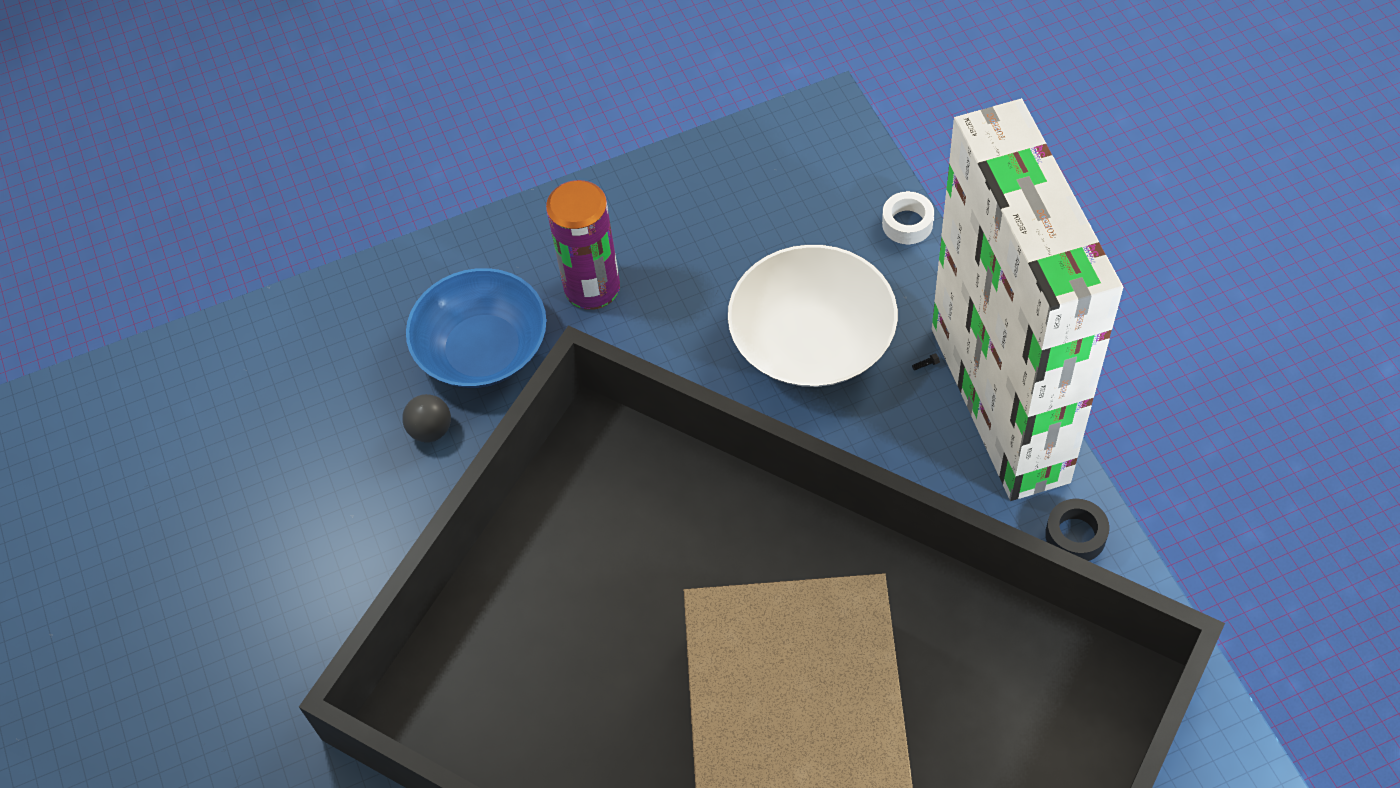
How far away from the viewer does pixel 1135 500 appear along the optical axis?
2447 mm

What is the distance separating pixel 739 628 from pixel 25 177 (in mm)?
1990

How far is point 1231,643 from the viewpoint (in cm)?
232.8

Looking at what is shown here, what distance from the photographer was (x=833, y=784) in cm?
127.1

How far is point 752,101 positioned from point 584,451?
145.2cm

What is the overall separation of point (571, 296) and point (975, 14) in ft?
5.130

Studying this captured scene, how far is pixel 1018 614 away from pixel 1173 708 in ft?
0.542

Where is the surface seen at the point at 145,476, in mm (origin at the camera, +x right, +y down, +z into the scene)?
(-496, 74, 1547)

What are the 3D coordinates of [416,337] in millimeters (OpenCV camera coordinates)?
(-258, -52, 1577)

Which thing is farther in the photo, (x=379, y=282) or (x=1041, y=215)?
(x=379, y=282)

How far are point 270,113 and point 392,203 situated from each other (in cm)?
30.2

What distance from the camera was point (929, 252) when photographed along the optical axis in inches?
64.02

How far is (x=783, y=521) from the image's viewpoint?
4.872 ft

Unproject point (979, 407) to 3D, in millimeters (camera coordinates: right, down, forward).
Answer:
(242, 12, 1496)

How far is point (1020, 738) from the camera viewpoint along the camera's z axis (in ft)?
4.505

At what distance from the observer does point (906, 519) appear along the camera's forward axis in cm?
144.6

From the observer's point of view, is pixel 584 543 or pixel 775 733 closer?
pixel 775 733

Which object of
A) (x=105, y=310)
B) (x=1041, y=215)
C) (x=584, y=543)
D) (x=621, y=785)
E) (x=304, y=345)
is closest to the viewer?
(x=1041, y=215)

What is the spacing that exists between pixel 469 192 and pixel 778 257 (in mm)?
1308

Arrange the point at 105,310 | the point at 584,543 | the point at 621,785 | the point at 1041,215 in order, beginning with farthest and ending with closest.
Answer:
the point at 105,310 > the point at 584,543 > the point at 621,785 > the point at 1041,215

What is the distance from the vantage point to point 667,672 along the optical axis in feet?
4.656

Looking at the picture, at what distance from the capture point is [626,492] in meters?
1.508
